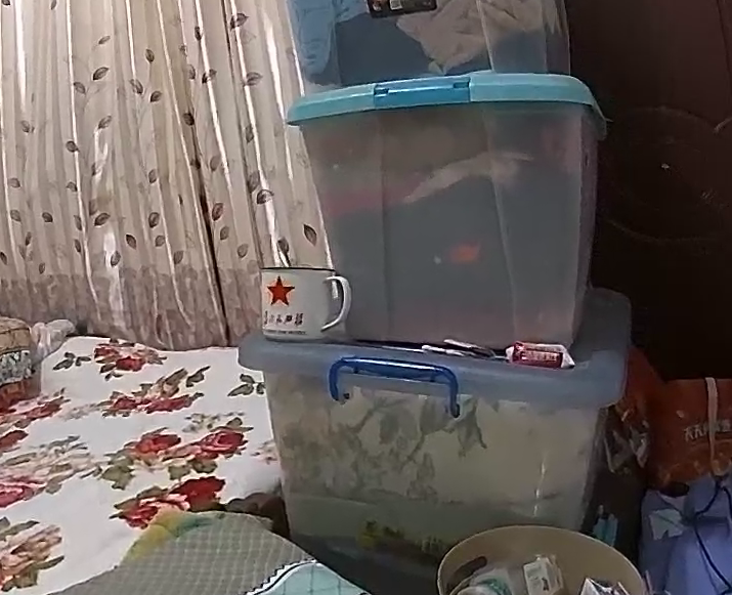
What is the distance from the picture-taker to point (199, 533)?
2.094 feet

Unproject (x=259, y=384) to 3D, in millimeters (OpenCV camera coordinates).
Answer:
(-233, 190, 1353)

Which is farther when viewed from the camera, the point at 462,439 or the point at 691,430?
the point at 691,430

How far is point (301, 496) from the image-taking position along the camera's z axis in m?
0.799

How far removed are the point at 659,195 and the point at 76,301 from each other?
64.46 inches

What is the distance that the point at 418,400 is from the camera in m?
0.689

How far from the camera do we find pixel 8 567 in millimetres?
664

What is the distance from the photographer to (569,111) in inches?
25.05

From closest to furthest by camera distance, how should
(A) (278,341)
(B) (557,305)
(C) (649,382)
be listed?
1. (B) (557,305)
2. (A) (278,341)
3. (C) (649,382)

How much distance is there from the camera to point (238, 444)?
105.8cm

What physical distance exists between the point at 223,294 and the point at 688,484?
1.177 metres

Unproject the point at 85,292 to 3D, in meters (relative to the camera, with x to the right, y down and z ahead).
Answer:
(-0.828, -0.042, 1.761)

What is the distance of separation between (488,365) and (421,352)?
86mm

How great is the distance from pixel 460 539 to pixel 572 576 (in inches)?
5.81

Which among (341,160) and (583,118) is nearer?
(583,118)

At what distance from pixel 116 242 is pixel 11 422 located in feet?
2.031

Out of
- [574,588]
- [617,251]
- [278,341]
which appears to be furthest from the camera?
[617,251]

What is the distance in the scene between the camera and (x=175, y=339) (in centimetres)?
168.9

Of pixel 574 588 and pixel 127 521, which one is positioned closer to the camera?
pixel 574 588

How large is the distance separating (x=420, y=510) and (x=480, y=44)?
22.65 inches

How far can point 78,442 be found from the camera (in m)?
1.120

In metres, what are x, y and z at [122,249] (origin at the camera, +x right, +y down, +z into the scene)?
(-0.676, -0.157, 1.695)

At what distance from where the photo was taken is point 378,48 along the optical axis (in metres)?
0.785
